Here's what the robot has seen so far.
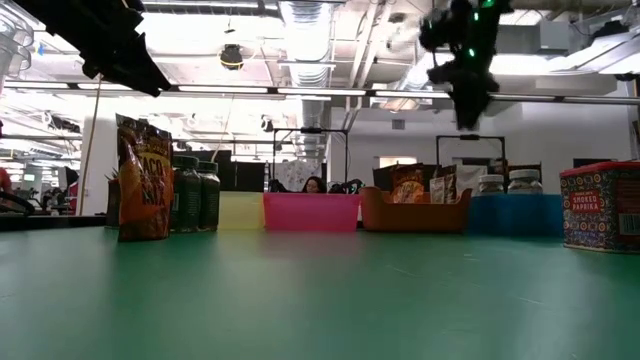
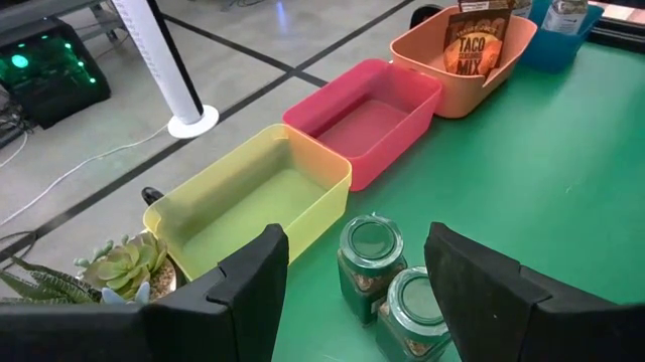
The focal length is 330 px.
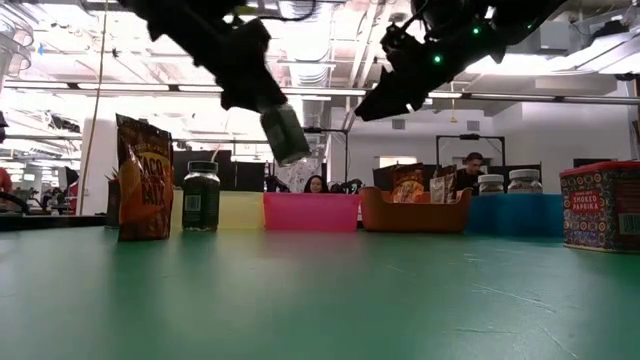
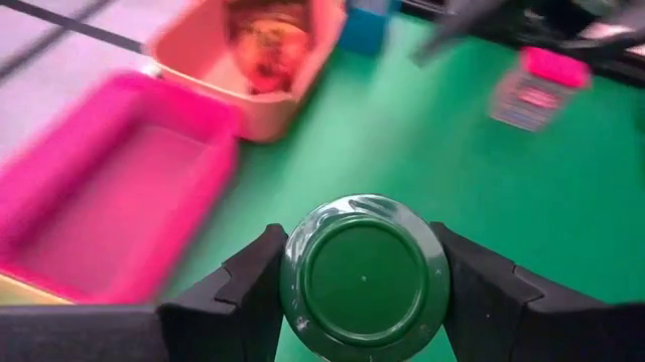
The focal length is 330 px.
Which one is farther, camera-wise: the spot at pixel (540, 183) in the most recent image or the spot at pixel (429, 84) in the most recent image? spot at pixel (429, 84) in the most recent image
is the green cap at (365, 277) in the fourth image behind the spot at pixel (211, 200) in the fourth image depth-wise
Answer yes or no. No
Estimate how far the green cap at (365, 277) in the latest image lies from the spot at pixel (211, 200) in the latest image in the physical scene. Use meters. 0.254
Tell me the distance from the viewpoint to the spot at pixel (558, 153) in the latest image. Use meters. 0.407
